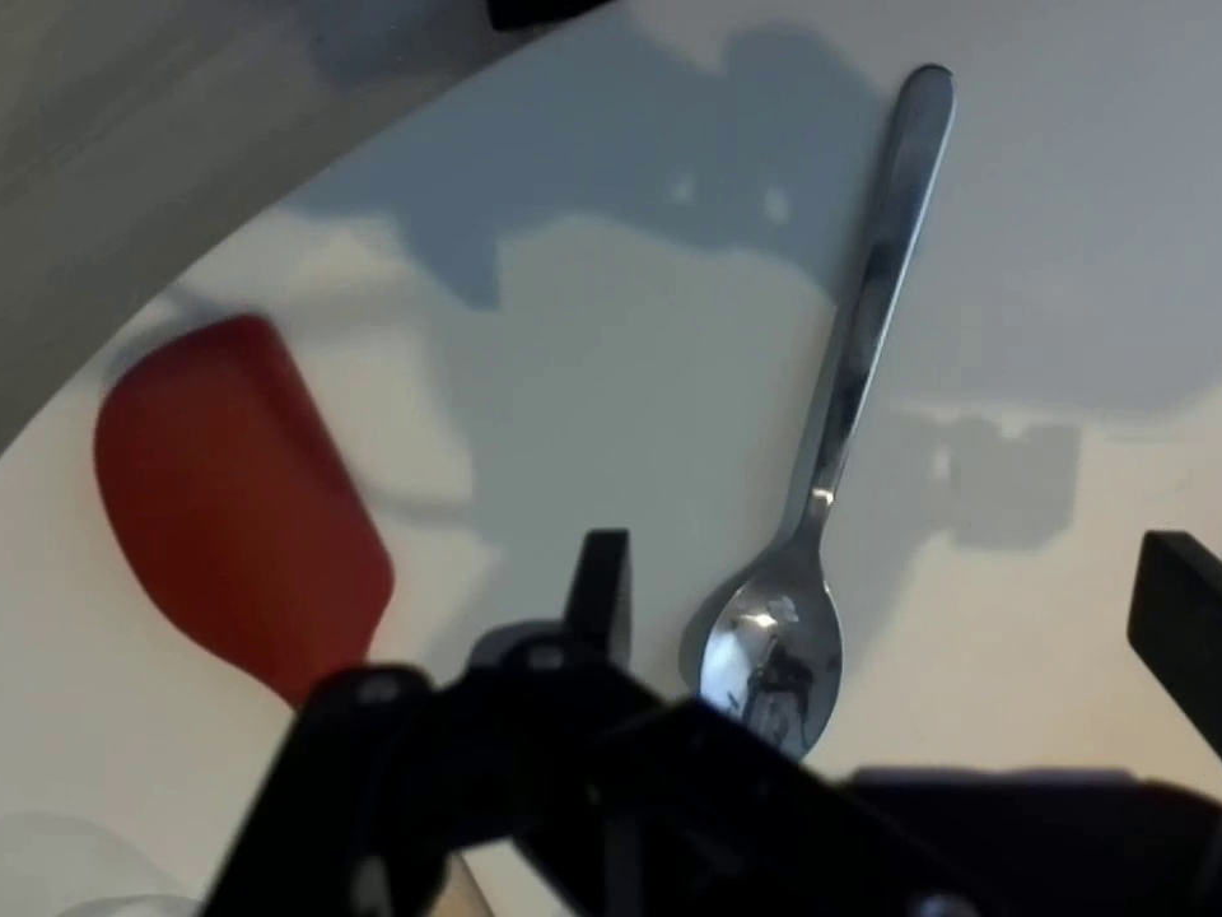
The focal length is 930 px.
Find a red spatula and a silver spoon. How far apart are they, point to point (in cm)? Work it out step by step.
Red spatula: pixel (241, 524), depth ≈ 24.8 cm
Silver spoon: pixel (773, 653), depth ≈ 26.6 cm
Difference across the image ≈ 14.8 cm
Depth difference = 26.6 − 24.8 = 1.8 cm
Total distance = √(difference across the image² + depth difference²) = √(14.8² + 1.8²) = 14.9 cm
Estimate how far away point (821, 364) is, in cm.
24.7
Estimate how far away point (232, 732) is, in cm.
28.7
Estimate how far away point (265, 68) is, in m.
0.944
